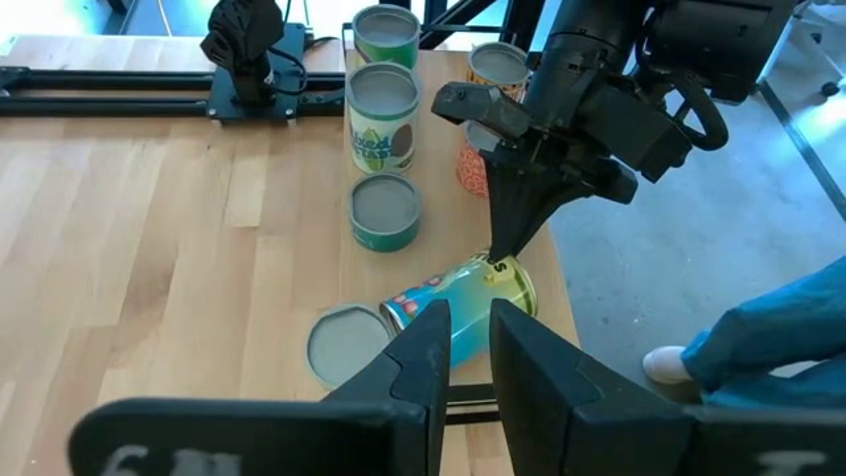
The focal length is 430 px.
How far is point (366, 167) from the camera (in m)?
0.412
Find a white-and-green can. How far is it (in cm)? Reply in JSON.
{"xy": [384, 87], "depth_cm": 37.0}
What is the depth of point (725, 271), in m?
1.425
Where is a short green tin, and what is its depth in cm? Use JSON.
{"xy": [384, 196], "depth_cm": 38.0}
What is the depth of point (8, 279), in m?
0.490
